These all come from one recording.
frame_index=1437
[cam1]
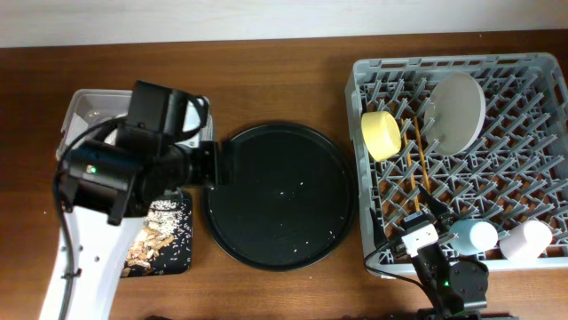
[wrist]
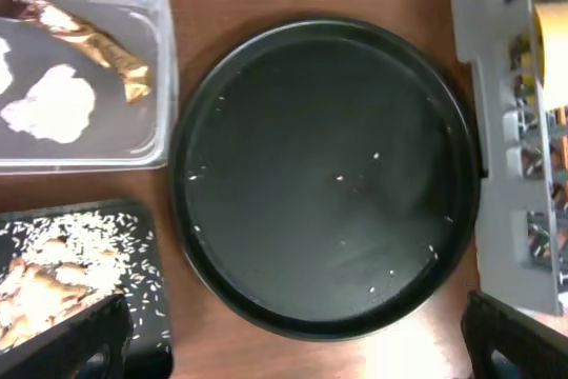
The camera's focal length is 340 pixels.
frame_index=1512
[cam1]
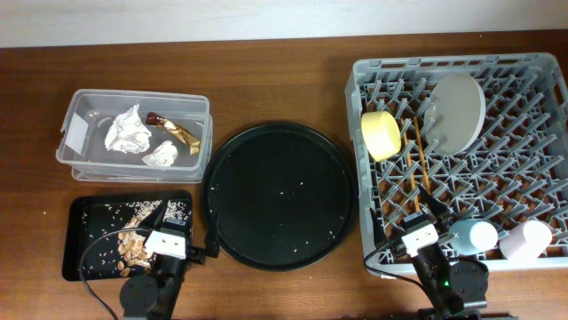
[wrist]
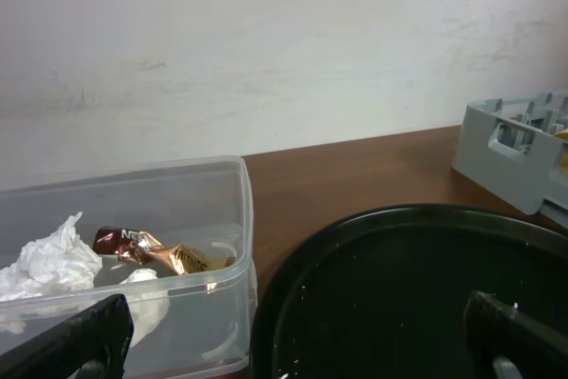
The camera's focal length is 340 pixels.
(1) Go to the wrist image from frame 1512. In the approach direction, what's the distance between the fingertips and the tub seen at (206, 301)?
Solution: 9.4 centimeters
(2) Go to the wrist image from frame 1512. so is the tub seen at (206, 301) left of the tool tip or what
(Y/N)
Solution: Y
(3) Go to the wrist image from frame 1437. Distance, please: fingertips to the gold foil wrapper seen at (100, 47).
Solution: 34.5 centimeters
